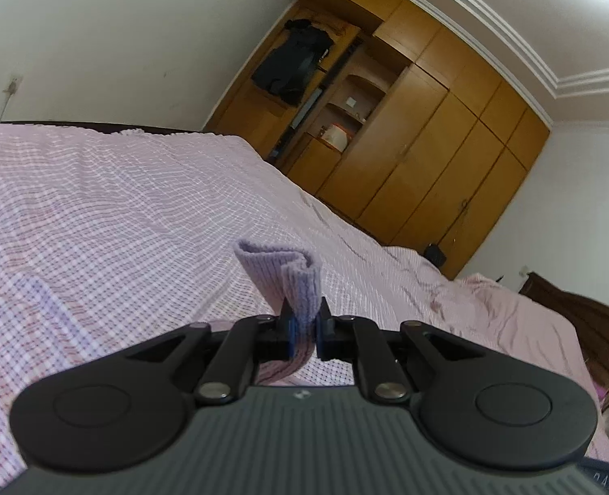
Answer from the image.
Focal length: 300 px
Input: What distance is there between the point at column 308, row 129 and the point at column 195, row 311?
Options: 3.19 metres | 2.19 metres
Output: 3.19 metres
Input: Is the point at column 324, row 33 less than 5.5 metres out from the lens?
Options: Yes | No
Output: Yes
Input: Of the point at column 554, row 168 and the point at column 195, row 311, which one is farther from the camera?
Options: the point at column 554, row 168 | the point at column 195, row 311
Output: the point at column 554, row 168
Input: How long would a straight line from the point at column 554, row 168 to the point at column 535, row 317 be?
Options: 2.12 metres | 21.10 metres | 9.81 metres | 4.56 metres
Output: 2.12 metres
